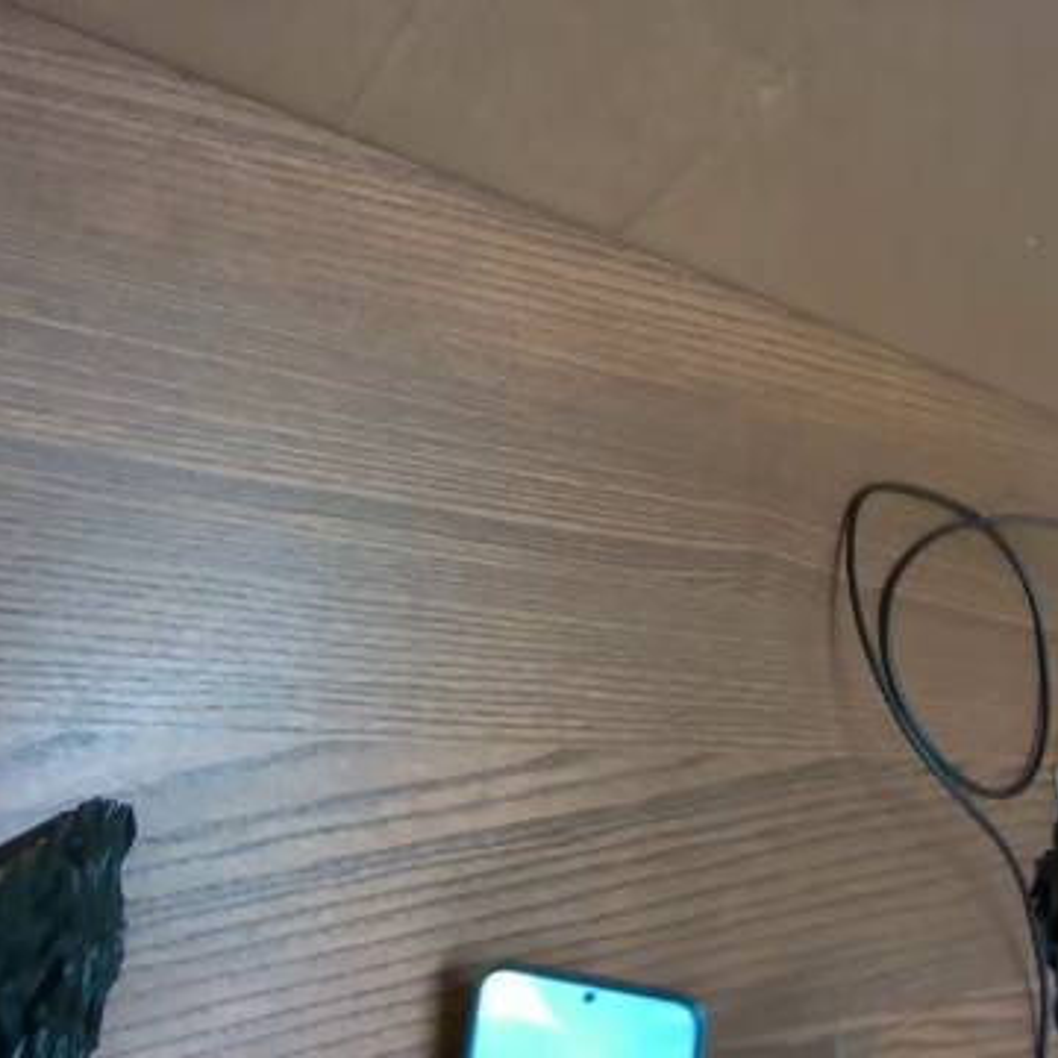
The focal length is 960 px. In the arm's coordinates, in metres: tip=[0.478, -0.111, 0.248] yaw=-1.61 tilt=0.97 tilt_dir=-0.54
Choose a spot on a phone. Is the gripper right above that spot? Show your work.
Phone: at (551, 1012)
Going straight down, the gripper lands at: (113, 870)
Gap right in the image: about 0.153 m
Gap up in the image: about -0.046 m
Image right, in the arm's axes = (cos(yaw), sin(yaw)) = (cos(-1.61), sin(-1.61)) = (-0.039, -0.999)
Image up, in the arm's axes = (-sin(yaw), cos(yaw)) = (0.999, -0.039)
Move = gap right * image right + gap up * image up = 0.153 * (-0.039, -0.999) + (-0.046) * (0.999, -0.039) = (-0.052, -0.151) m
Goal = tip + move = (0.478, -0.111) + (-0.052, -0.151) = (0.426, -0.262) m
Distance to move = sqrt((-0.052)^2 + (-0.151)^2) = 0.160 m
Lined up (within 0.02 m)? 0.160 >= 0.02, so no
